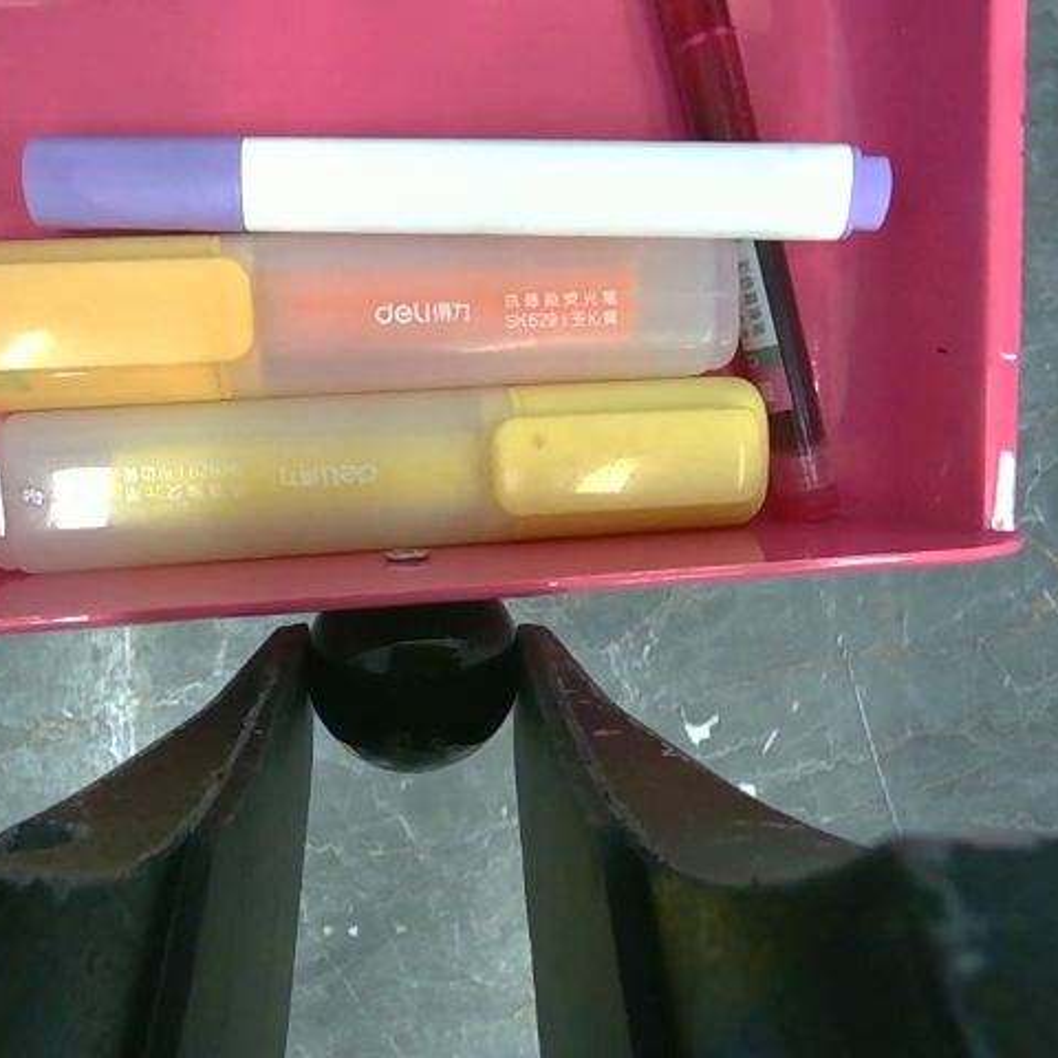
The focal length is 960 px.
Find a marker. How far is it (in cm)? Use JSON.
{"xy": [137, 186], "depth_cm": 14.1}
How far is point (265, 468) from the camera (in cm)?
14.4
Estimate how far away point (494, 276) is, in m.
0.145
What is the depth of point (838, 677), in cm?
29.2
